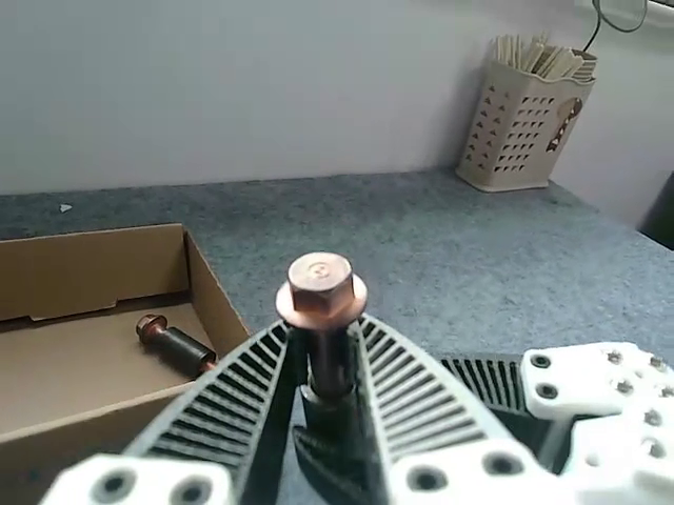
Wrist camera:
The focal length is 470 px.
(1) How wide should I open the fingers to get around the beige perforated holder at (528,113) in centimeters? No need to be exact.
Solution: Probably around 13 cm.
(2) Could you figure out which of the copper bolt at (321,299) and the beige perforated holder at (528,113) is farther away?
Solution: The beige perforated holder is more distant.
